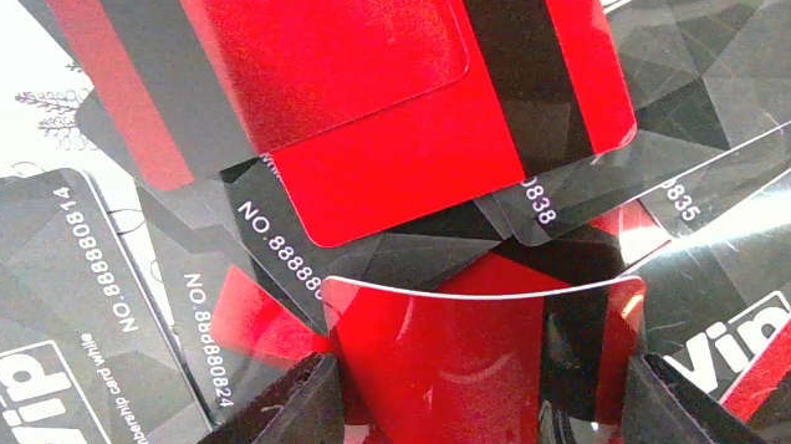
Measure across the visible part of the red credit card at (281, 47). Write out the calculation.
Physical span ≈ 8.0 cm
Edges: (70, 47), (612, 47)
Apparent span = 612 - 70 = 542 px
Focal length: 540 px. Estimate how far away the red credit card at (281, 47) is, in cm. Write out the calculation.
Distance = focal length × physical span / apparent span = 540 × 8.0 / 542 = 8.0 cm
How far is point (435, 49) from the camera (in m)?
0.078
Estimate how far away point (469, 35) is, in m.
0.078
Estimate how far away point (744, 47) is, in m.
0.080
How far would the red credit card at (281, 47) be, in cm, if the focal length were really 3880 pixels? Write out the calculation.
Distance = focal length × physical span / apparent span = 3880 × 8.0 / 542 = 57.3 cm
